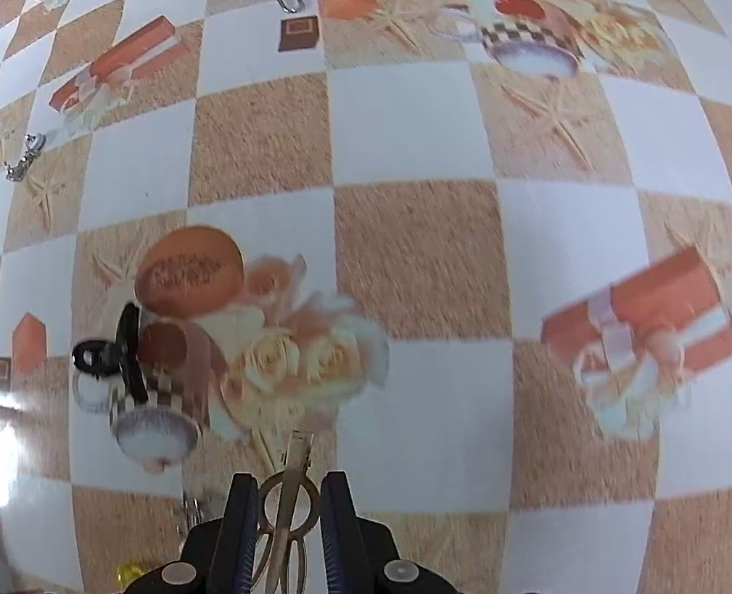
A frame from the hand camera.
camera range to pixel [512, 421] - 156 millimeters.
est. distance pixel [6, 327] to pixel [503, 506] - 265 millimeters.
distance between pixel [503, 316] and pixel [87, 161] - 220 millimeters.
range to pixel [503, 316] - 164 millimeters.
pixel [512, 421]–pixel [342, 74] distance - 166 millimeters.
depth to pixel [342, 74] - 193 millimeters.
